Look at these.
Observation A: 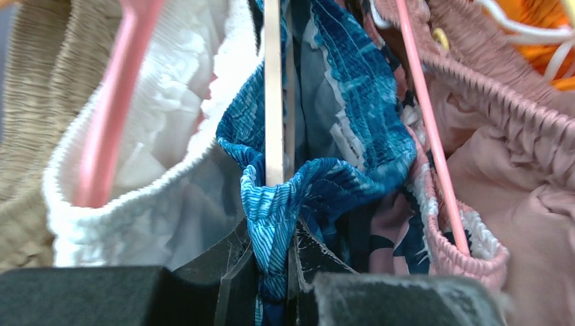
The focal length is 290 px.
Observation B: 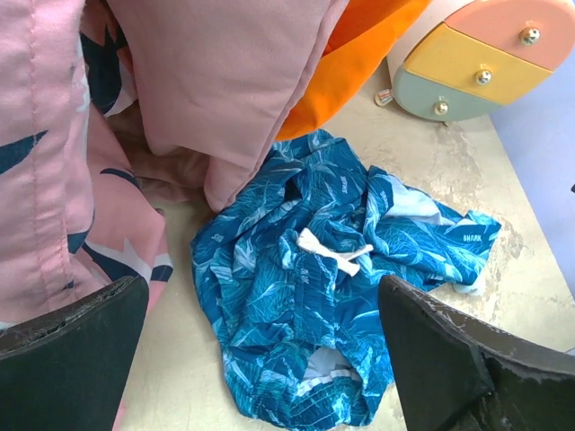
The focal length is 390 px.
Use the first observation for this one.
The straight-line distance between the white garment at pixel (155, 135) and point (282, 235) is 11.4cm.
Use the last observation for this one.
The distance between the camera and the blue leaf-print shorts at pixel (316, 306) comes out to 38.3cm.
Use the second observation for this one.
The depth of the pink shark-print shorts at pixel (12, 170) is 8.8cm.
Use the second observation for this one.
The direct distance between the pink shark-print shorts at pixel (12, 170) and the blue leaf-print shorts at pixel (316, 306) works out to 32.5cm.
